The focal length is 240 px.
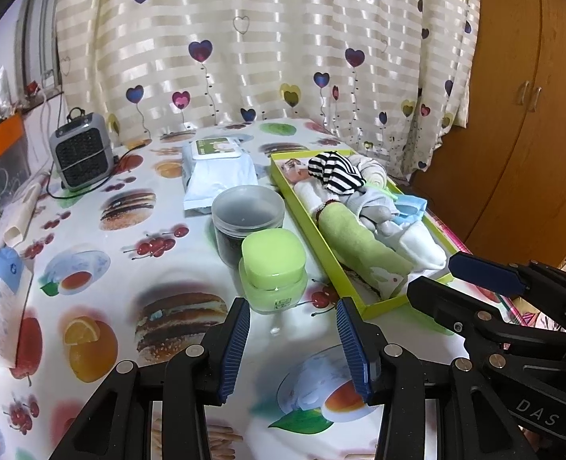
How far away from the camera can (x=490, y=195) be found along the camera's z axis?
681 mm

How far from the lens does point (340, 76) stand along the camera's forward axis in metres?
0.64

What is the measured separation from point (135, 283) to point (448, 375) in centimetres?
26.8

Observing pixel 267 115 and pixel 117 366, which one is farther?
pixel 267 115

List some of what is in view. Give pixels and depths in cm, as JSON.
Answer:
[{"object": "tablecloth", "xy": [94, 257], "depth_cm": 23.8}]

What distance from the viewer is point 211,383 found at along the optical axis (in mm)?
65

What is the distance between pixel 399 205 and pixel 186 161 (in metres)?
0.29

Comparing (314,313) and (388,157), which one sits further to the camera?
(388,157)

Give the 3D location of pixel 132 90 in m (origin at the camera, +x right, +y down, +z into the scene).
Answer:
(-0.367, -0.341, 0.440)

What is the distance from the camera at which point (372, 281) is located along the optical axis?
210mm

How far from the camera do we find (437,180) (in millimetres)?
911

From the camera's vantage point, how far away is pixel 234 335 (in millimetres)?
90

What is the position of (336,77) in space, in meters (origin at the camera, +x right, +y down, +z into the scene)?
(0.158, -0.473, 0.633)

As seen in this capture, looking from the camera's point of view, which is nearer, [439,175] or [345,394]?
[345,394]

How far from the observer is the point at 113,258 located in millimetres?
240

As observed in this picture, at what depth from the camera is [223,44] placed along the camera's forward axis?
47.8 cm

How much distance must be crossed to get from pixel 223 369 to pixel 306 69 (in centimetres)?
70.6

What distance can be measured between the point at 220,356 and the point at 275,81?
0.70 m
